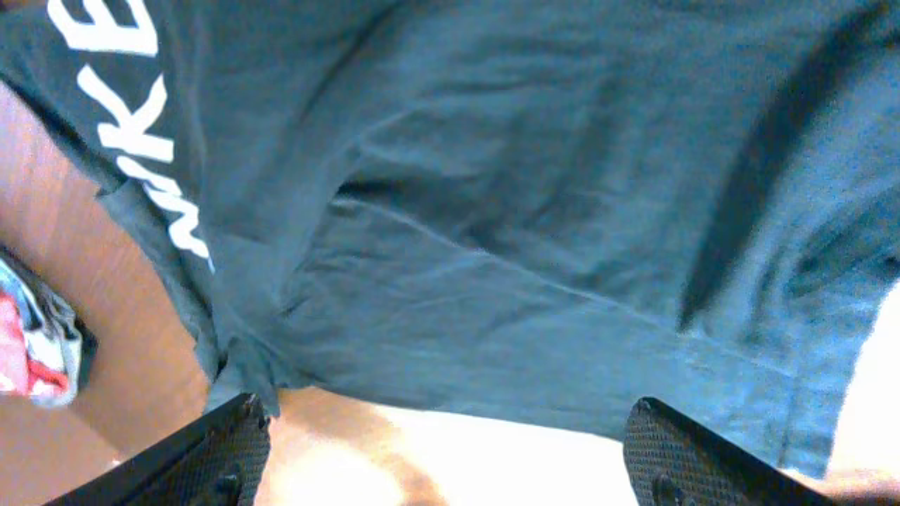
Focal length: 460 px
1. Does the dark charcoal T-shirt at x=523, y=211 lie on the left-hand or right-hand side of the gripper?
right
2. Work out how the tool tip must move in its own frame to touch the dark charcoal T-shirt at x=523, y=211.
4.6 centimeters right, 2.3 centimeters down, 19.4 centimeters forward
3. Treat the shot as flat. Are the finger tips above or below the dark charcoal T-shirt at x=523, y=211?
below
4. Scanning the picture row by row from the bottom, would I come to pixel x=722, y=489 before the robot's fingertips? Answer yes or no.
yes
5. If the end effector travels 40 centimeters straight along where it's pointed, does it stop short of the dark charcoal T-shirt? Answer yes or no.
no
